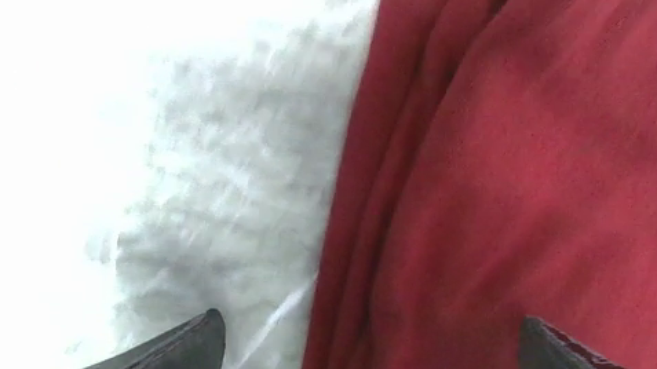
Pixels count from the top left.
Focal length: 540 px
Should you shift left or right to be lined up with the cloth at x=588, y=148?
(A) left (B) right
B

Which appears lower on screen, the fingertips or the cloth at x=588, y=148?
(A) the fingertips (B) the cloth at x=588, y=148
A

